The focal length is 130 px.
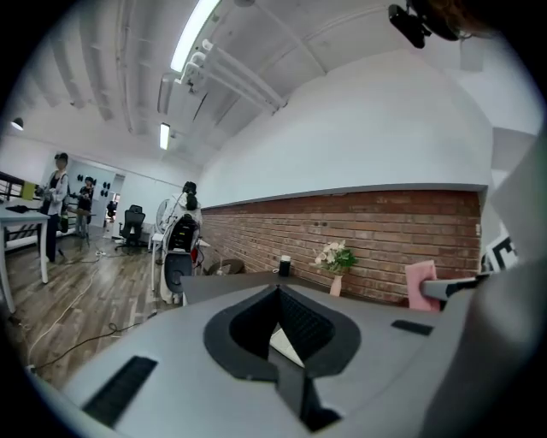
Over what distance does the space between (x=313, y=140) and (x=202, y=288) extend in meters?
1.305

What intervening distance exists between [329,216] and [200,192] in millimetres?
3820

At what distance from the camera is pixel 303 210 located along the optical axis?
3.640 feet

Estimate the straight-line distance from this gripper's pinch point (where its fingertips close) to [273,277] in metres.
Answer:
0.878

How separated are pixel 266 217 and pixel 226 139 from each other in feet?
8.238

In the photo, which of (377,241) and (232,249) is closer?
(377,241)

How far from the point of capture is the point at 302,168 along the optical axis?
40.41 inches

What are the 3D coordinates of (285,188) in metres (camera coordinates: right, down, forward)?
(0.090, -0.274, 1.124)

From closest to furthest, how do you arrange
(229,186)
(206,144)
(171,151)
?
(229,186), (206,144), (171,151)

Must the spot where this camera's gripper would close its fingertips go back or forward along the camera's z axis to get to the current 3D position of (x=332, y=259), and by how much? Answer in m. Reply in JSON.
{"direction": "forward", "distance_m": 0.539}

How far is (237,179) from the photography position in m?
1.870

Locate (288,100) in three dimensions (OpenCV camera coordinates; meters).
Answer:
(0.186, -1.644, 1.403)

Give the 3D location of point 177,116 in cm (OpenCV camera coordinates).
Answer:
(-179.3, -189.1, 165.1)

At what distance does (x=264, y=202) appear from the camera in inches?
59.78

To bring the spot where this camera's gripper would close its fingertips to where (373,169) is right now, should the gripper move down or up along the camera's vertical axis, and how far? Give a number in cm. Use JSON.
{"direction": "up", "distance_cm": 35.2}

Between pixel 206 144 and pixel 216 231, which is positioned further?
pixel 206 144

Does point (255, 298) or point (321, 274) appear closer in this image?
point (255, 298)

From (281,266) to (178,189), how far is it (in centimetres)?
427.4

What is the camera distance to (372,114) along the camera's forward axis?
64.2 centimetres

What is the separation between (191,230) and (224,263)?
638 mm

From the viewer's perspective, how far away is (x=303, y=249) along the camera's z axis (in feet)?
3.374

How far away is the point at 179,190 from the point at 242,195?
3.313 metres

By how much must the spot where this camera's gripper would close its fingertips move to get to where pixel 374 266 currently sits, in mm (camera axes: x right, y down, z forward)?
(602, 235, 539)

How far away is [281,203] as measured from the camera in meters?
1.313

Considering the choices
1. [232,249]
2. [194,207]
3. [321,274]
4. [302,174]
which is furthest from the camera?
[232,249]

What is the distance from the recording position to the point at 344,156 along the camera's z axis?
0.776 metres

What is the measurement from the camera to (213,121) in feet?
7.129
